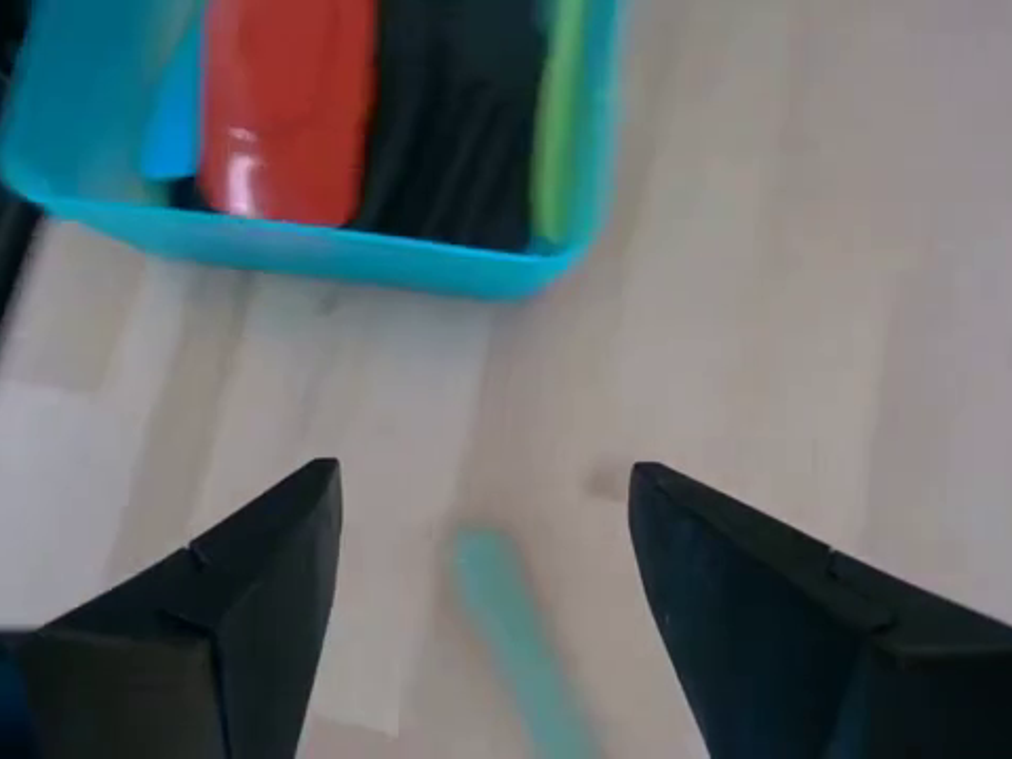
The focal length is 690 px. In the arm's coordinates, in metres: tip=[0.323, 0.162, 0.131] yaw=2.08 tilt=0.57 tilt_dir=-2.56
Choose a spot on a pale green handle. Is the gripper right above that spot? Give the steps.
Pale green handle: at (509, 612)
Going straight down, the gripper lands at: (475, 510)
Gap right in the image ≈ 0.011 m
Gap up in the image ≈ -0.035 m
Image right, in the arm's axes = (cos(yaw), sin(yaw)) = (cos(2.08), sin(2.08)) = (-0.487, 0.873)
Image up, in the arm's axes = (-sin(yaw), cos(yaw)) = (-0.873, -0.487)
Move = gap right · image right + gap up · image up = 0.011 · (-0.487, 0.873) + (-0.035) · (-0.873, -0.487) = (0.025, 0.027) m
New position = tip + move = (0.323, 0.162) + (0.025, 0.027) = (0.348, 0.189) m
Length of the move = √(0.025² + 0.027²) = 0.037 m
Lined up (within 0.02 m)? 0.037 ≥ 0.02, so no
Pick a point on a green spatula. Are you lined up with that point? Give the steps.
Green spatula: at (555, 106)
Going straight down, the gripper lands at: (475, 510)
Gap right in the image ≈ 0.026 m
Gap up in the image ≈ 0.127 m
Image right, in the arm's axes = (cos(yaw), sin(yaw)) = (cos(2.08), sin(2.08)) = (-0.487, 0.873)
Image up, in the arm's axes = (-sin(yaw), cos(yaw)) = (-0.873, -0.487)
Move = gap right · image right + gap up · image up = 0.026 · (-0.487, 0.873) + 0.127 · (-0.873, -0.487) = (-0.124, -0.039) m
New position = tip + move = (0.323, 0.162) + (-0.124, -0.039) = (0.199, 0.123) m
Length of the move = √((-0.124)² + (-0.039)²) = 0.130 m
Lined up (within 0.02 m)? 0.130 ≥ 0.02, so no
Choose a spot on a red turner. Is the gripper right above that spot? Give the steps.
Red turner: at (285, 95)
Going straight down, the gripper lands at: (475, 510)
Gap right in the image ≈ -0.065 m
Gap up in the image ≈ 0.142 m
Image right, in the arm's axes = (cos(yaw), sin(yaw)) = (cos(2.08), sin(2.08)) = (-0.487, 0.873)
Image up, in the arm's axes = (-sin(yaw), cos(yaw)) = (-0.873, -0.487)
Move = gap right · image right + gap up · image up = -0.065 · (-0.487, 0.873) + 0.142 · (-0.873, -0.487) = (-0.092, -0.126) m
New position = tip + move = (0.323, 0.162) + (-0.092, -0.126) = (0.231, 0.036) m
Length of the move = √((-0.092)² + (-0.126)²) = 0.156 m
Lined up (within 0.02 m)? 0.156 ≥ 0.02, so no
